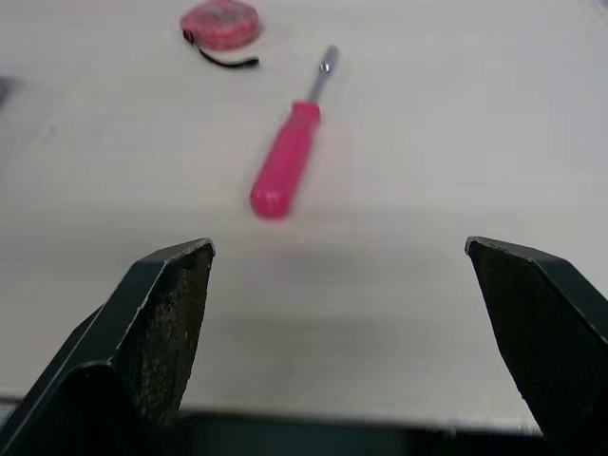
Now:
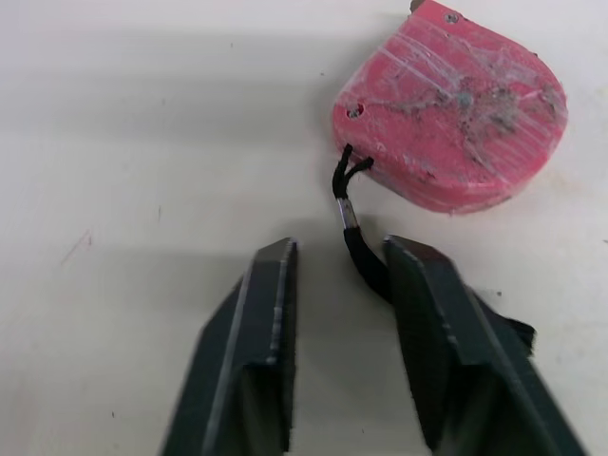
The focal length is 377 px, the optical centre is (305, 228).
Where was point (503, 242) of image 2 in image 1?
[245, 75]
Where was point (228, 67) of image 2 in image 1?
[151, 37]
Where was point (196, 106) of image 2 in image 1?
[135, 46]
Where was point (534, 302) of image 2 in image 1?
[251, 86]
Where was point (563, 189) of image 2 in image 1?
[273, 63]
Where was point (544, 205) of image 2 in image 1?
[264, 67]
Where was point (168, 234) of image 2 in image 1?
[119, 76]
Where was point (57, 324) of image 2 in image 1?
[72, 95]
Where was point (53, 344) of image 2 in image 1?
[70, 99]
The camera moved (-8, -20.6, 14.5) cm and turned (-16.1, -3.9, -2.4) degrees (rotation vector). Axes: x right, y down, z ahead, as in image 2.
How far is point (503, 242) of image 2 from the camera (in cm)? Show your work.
In image 1: (245, 75)
Lens distortion: small
Corrected for the turn = (245, 75) rotated by (16.1, 3.9, 2.4) degrees = (273, -69)
Disparity in y = -69 - 242 = -311 px
Pixels from centre = -69 - 228 = -297 px
Depth = (focal length * move down - pixels from centre * move ahead) / disparity = (377 * (-20.6) - (-297) * 14.5) / (-311) = (-7766.2 - (-4306.5)) / (-311) = -3459.7 / (-311) = 11.1 cm
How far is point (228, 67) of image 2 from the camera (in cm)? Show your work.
In image 1: (151, 37)
Lens distortion: small
Corrected for the turn = (151, 37) rotated by (16.1, 3.9, 2.4) degrees = (163, -122)
Disparity in y = -122 - 67 = -189 px
Pixels from centre = -122 - 228 = -350 px
Depth = (focal length * move down - pixels from centre * move ahead) / disparity = (377 * (-20.6) - (-350) * 14.5) / (-189) = (-7766.2 - (-5075)) / (-189) = -2691.2 / (-189) = 14.2 cm
